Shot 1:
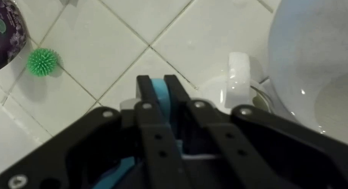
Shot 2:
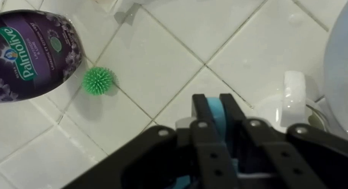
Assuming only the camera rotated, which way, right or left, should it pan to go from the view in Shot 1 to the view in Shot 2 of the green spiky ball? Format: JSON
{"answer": "left"}
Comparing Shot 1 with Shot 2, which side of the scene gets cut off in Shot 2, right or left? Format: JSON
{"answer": "right"}
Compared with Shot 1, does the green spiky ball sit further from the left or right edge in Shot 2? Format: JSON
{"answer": "left"}
